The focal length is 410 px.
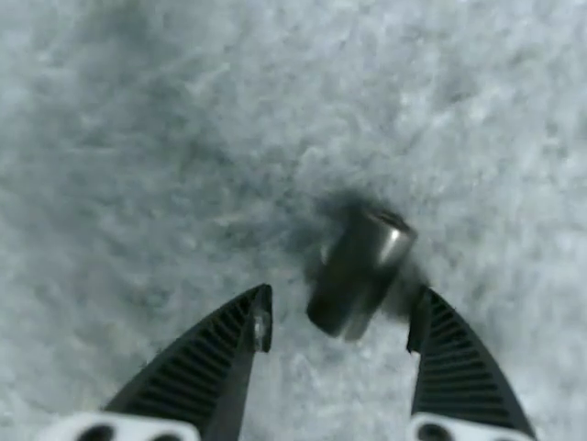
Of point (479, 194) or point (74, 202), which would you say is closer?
point (479, 194)

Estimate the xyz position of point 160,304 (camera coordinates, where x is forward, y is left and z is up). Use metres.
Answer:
(0.135, 0.047, -0.027)

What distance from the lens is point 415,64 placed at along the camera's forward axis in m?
0.110

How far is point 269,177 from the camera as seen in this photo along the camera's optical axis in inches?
4.80

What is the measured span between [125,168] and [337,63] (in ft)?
0.237

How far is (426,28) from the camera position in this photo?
10.8 cm

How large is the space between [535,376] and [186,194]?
0.376ft

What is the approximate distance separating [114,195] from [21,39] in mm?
57

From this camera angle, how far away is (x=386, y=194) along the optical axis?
0.116 meters

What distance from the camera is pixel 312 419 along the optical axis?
132mm

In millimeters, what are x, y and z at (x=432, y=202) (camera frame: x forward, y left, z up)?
(114, -35, 5)

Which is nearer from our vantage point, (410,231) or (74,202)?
(410,231)

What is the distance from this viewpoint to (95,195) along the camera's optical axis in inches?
5.24

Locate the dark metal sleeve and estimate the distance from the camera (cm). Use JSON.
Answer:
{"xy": [358, 272], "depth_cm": 11.0}

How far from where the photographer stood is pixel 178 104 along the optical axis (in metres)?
0.124

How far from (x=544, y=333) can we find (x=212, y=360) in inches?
3.54

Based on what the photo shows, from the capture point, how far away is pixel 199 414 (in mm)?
80
